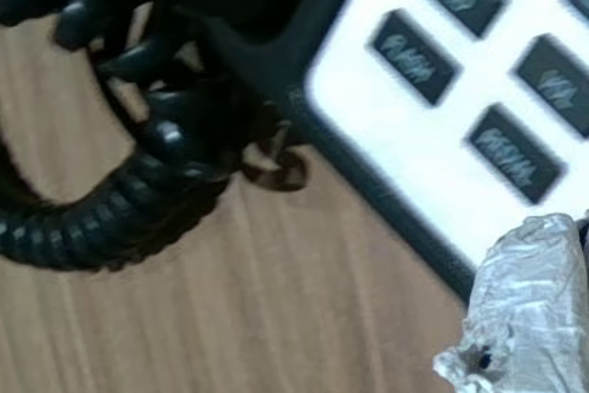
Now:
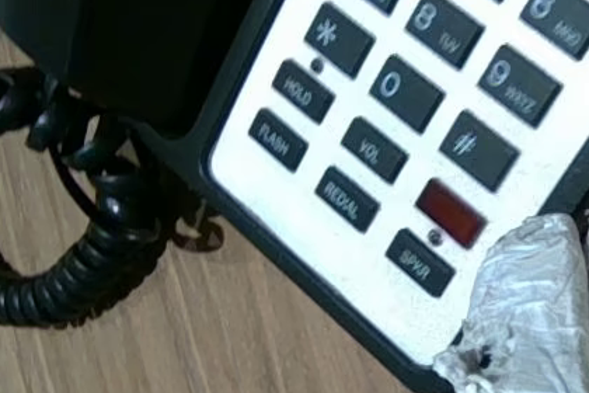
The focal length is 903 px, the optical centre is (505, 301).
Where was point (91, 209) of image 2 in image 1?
[138, 131]
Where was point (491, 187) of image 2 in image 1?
out of view
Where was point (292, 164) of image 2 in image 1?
[433, 97]
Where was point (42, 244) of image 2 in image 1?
[71, 162]
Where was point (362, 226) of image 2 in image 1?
[535, 196]
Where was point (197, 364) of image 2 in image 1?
[269, 340]
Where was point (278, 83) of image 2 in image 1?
out of view
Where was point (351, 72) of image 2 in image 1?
out of view
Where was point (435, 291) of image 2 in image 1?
out of view
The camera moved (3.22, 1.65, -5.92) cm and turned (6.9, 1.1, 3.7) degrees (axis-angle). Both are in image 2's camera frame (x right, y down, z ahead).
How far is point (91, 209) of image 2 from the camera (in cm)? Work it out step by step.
Same point in image 1: (138, 131)
Lens distortion: small
Corrected for the turn = (138, 131) rotated by (-6.9, -1.1, -3.7) degrees = (116, 265)
Shift in y = 265 − 209 = 56 px
Pixels from centre = 265 − 301 = -36 px
Depth = (focal length × move down − pixels from centre × move ahead) ÷ shift = (903 × 1.65 − (-36) × (-5.92)) ÷ 56 = (1489.95 − 213.12) ÷ 56 = 1276.83 ÷ 56 = 22.8 cm
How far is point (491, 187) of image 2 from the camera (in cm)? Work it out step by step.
Same point in image 1: out of view, so can't triangulate
Depth by eye ≈ 18.0 cm
